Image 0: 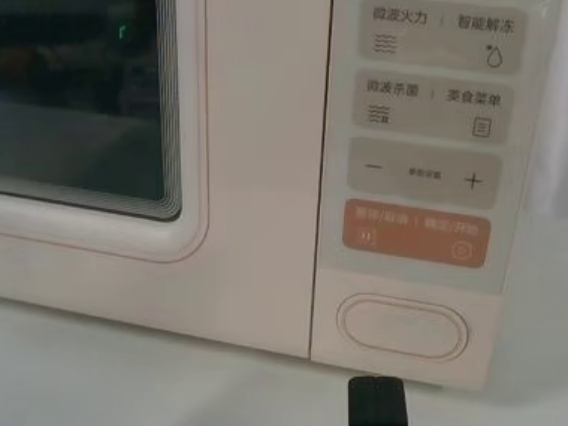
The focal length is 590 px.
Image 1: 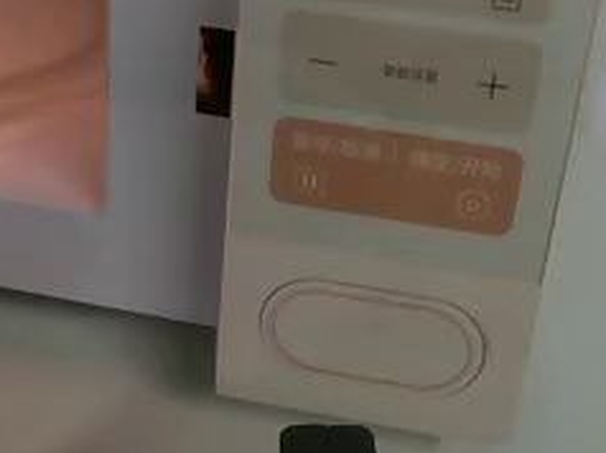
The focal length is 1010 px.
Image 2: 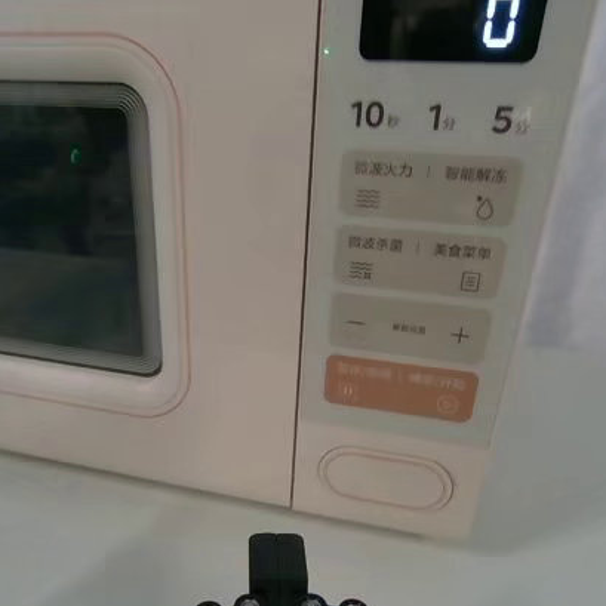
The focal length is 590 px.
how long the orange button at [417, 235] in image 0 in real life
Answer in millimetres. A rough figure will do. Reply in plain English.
The real-world length of the orange button at [417, 235] in image 0 comes to approximately 59mm.
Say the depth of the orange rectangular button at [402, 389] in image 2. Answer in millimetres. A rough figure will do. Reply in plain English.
Judging by eye, the orange rectangular button at [402, 389] in image 2 is 234mm from the camera.
